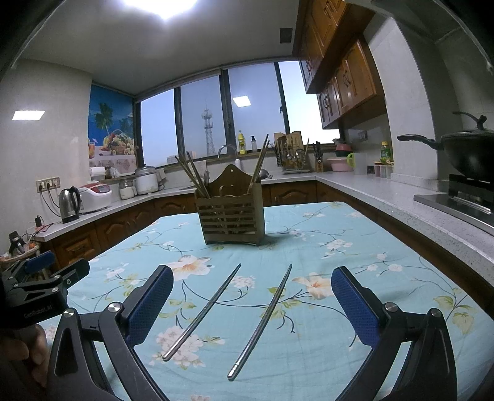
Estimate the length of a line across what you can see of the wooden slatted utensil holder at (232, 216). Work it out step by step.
Actual size ≈ 19.1 cm
Edges: (226, 166), (232, 242)
Size in the image = √((232 - 226)² + (242 - 166)²) = 76 px
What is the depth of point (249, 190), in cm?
40.2
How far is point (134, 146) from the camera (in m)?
2.177
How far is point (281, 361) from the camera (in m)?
0.138
